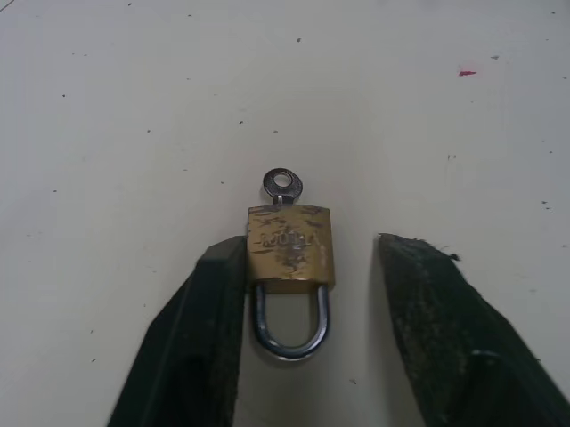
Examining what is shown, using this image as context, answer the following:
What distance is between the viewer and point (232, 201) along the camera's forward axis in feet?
0.369

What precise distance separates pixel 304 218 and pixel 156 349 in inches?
1.95

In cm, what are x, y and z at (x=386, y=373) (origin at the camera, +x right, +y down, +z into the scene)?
(2.5, 3.7, 8.6)

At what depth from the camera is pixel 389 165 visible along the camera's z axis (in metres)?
0.116

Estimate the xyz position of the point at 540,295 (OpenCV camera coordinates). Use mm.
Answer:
(66, 20, 92)

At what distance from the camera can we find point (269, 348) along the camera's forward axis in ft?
0.294

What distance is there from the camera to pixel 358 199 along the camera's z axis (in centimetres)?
11.0

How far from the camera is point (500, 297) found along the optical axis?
9.0 cm

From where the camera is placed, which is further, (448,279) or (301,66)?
(301,66)

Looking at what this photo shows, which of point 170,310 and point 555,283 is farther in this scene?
point 555,283

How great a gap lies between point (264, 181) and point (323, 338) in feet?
0.158

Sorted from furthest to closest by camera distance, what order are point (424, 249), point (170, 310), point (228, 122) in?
point (228, 122), point (424, 249), point (170, 310)

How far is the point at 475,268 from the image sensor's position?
9.5 cm

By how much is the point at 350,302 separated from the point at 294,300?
1.7 cm

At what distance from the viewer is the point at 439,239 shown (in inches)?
3.98

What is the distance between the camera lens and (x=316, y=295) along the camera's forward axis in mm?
96

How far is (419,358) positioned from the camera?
8.0 centimetres

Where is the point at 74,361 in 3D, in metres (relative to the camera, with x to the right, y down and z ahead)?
(-0.054, 0.037, 0.091)

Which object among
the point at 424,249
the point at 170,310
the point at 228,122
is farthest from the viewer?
the point at 228,122

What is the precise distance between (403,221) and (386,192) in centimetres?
1.1

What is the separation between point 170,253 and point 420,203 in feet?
0.251
